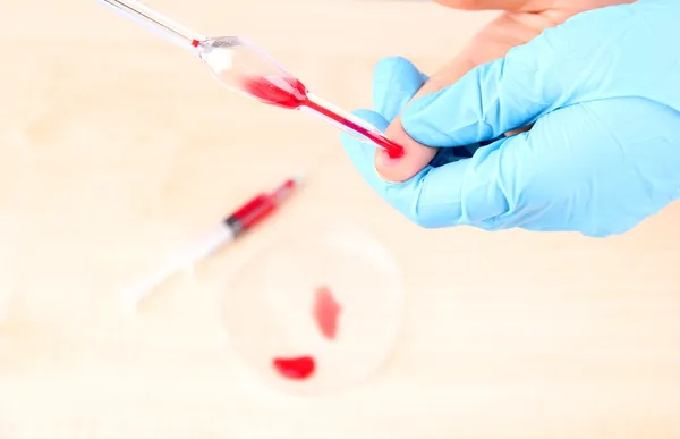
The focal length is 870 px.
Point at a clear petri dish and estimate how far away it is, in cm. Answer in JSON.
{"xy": [316, 310], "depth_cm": 40.7}
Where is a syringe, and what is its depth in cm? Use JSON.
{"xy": [213, 239], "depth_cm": 40.9}
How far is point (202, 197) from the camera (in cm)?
42.2
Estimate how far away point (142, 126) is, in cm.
43.5
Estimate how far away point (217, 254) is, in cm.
41.1
